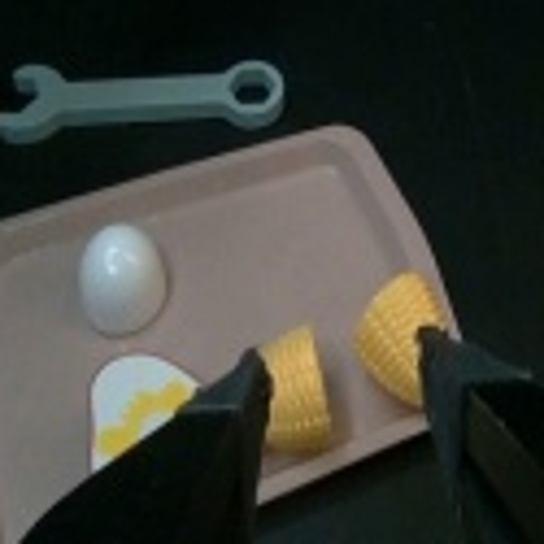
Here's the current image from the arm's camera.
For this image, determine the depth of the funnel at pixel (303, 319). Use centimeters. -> can't see any funnel
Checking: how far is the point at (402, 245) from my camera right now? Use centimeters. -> approximately 33.0 centimetres
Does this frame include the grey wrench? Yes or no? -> yes
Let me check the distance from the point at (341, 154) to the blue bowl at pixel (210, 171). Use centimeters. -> blue bowl not visible
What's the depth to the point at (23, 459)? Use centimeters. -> approximately 28.7 centimetres
